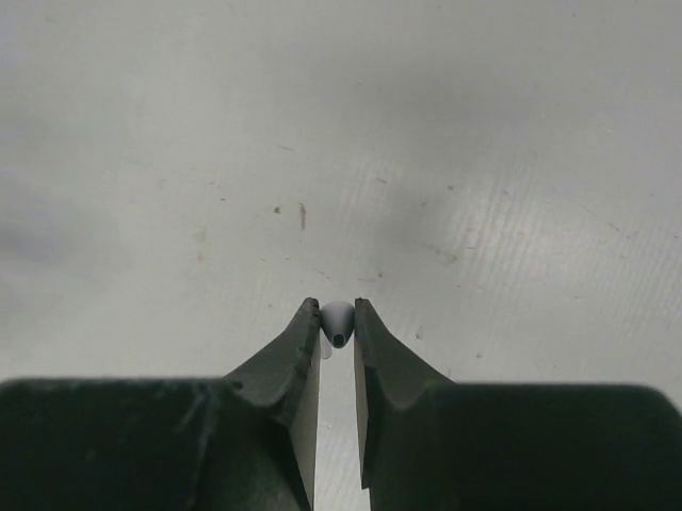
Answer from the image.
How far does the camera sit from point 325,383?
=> 26.4 cm
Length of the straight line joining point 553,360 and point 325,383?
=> 13.6 cm
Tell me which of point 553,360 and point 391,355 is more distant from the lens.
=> point 553,360
